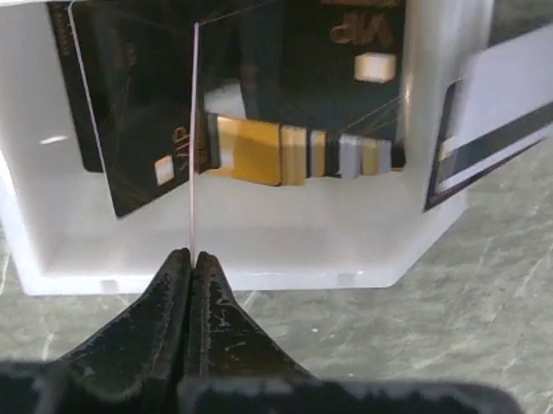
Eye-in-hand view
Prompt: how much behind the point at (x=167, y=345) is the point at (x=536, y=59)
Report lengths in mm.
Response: 139 millimeters.

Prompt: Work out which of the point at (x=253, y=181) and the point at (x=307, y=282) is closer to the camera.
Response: The point at (x=307, y=282).

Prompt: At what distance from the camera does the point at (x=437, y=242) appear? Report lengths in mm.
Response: 307 millimeters.

